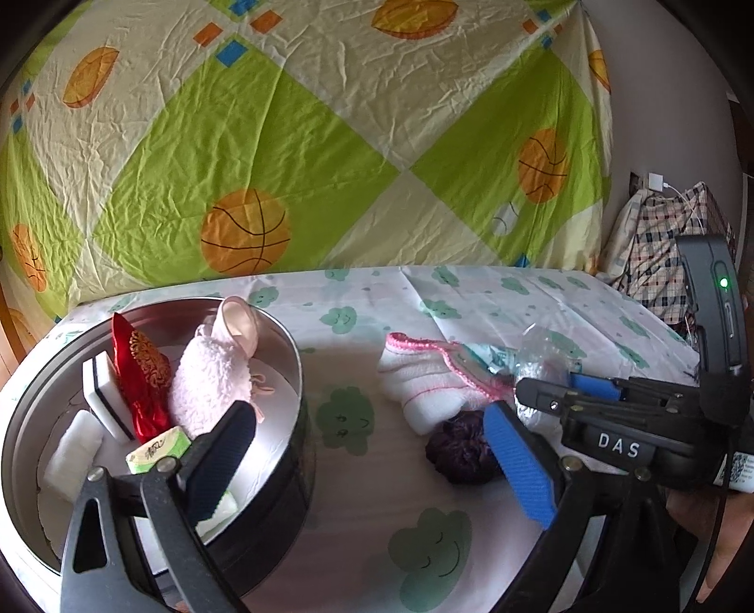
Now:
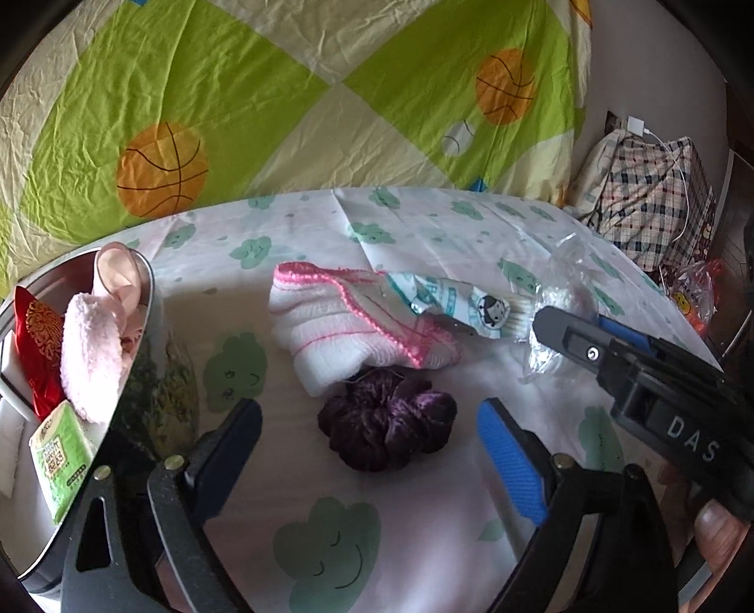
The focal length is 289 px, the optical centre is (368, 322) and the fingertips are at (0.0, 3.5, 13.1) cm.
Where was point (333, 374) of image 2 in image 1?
[441, 415]
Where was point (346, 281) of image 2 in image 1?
[443, 349]
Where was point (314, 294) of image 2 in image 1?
[421, 358]
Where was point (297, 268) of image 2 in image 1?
[399, 337]
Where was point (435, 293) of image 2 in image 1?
[505, 358]
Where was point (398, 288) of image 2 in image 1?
[477, 355]
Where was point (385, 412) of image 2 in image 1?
[477, 441]
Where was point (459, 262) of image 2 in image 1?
[513, 334]
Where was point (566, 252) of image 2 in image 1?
[599, 318]
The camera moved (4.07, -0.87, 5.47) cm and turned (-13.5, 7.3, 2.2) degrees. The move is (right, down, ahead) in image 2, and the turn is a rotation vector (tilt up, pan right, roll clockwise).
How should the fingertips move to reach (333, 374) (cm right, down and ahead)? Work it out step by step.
Same point in image 1: (441, 415)
Lens distortion: too large to triangulate
Depth: about 13.3 cm
Right of the camera = (x - centre x) * depth / focal length = (333 - 368) * 13.3 / 289 = -1.6 cm
Down from the camera = (y - centre y) * depth / focal length = (374 - 322) * 13.3 / 289 = 2.4 cm
From the fingertips = (right, down, depth) - fingertips = (-1.6, 2.4, 13.3) - (0.0, 3.5, 13.1) = (-1.6, -1.1, 0.2) cm
Between the fingers? maybe
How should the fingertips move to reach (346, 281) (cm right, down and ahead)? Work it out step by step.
Same point in image 1: (443, 349)
Lens distortion: too large to triangulate
Depth: about 14.3 cm
Right of the camera = (x - centre x) * depth / focal length = (346 - 368) * 14.3 / 289 = -1.1 cm
Down from the camera = (y - centre y) * depth / focal length = (281 - 322) * 14.3 / 289 = -2.0 cm
From the fingertips = (right, down, depth) - fingertips = (-1.1, -2.0, 14.3) - (0.0, 3.5, 13.1) = (-1.1, -5.5, 1.2) cm
Between the fingers? no
